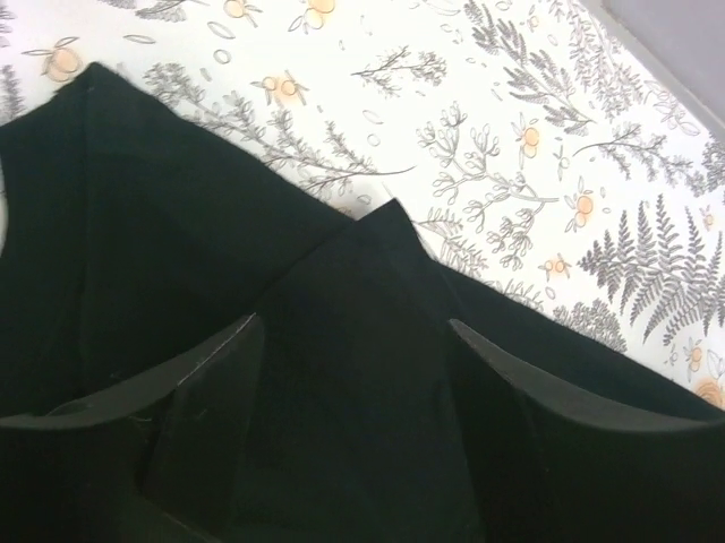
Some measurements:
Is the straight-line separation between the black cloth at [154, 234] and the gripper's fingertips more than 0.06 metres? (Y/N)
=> Y
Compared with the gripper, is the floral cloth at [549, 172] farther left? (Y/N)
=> N
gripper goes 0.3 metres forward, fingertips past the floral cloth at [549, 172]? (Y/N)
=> Y
